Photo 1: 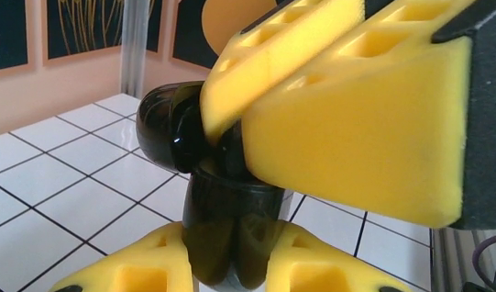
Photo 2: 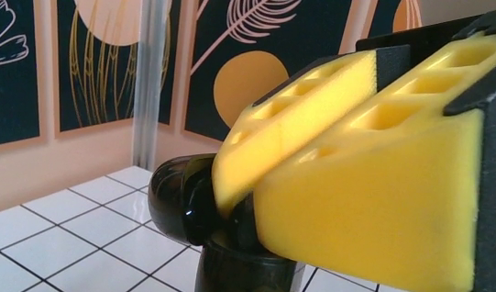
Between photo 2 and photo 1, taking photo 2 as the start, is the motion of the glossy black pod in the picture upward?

yes

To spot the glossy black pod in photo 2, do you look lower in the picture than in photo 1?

yes

